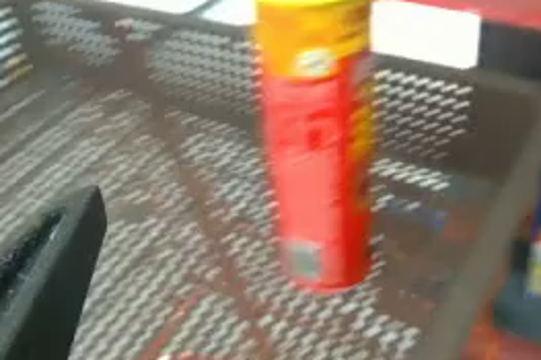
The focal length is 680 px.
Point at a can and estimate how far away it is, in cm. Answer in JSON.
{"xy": [321, 116], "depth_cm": 33.1}
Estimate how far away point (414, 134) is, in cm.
51.3
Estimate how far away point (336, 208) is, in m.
0.380
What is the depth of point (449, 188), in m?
0.509
